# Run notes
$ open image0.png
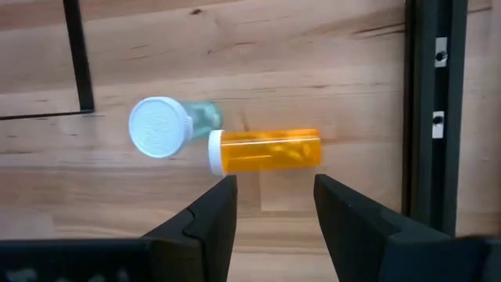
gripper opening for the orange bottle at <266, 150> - 24 millimeters
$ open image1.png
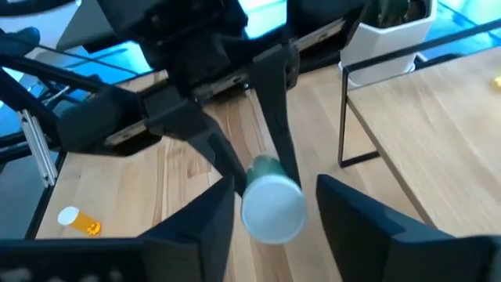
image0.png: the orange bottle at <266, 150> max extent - 57 millimeters
